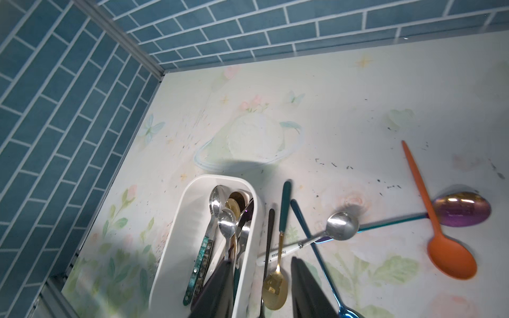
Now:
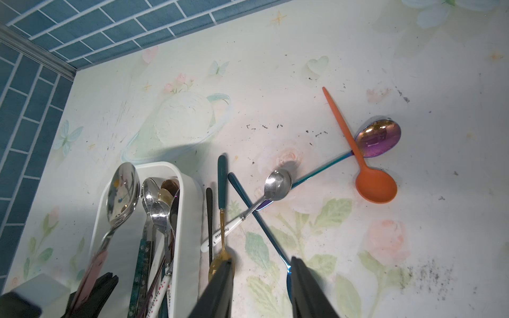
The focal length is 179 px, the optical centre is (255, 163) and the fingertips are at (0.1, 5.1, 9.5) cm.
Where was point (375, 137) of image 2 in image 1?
[459, 208]
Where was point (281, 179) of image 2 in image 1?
[347, 222]
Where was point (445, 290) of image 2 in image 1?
out of view
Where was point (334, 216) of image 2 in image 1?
[396, 273]
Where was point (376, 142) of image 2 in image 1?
[459, 214]
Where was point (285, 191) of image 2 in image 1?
[350, 235]
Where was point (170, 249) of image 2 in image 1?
[229, 253]
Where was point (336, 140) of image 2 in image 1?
[410, 198]
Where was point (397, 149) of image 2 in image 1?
[482, 227]
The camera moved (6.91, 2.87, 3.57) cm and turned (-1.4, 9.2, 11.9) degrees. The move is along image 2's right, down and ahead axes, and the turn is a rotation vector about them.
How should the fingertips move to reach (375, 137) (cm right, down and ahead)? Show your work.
In image 1: (459, 208)
Lens distortion: small
With the camera's turn undone = (459, 208) rotated by (1.4, -9.2, -11.9) degrees = (406, 163)
Disparity in x = 406 - 375 = 31 px
Pixels from centre = 406 - 255 = 151 px
Depth = (focal length · move right - pixels from centre · move ahead) / disparity = (179 · 6.91 - 151 · 3.57) / 31 = (1236.89 - 539.07) / 31 = 697.82 / 31 = 22.5 cm
Right of the camera ≈ 15.0 cm
Down from the camera ≈ -3.1 cm
From the fingertips = (right, down, depth) - fingertips = (15.0, -3.1, 22.5) - (0.1, 5.1, 9.5) = (14.9, -8.2, 13.0) cm
Between the fingers? no
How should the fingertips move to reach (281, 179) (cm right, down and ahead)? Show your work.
In image 1: (347, 222)
Lens distortion: small
With the camera's turn undone = (347, 222) rotated by (1.4, -9.2, -11.9) degrees = (322, 198)
Disparity in x = 322 - 281 = 41 px
Pixels from centre = 322 - 255 = 67 px
Depth = (focal length · move right - pixels from centre · move ahead) / disparity = (179 · 6.91 - 67 · 3.57) / 41 = (1236.89 - 239.19) / 41 = 997.7 / 41 = 24.3 cm
Right of the camera = (x - centre x) · depth / focal length = (281 - 255) · 24.3 / 179 = 3.5 cm
Down from the camera = (y - centre y) · depth / focal length = (179 - 163) · 24.3 / 179 = 2.2 cm
From the fingertips = (right, down, depth) - fingertips = (3.5, 2.2, 24.3) - (0.1, 5.1, 9.5) = (3.4, -2.9, 14.8) cm
Between the fingers? no
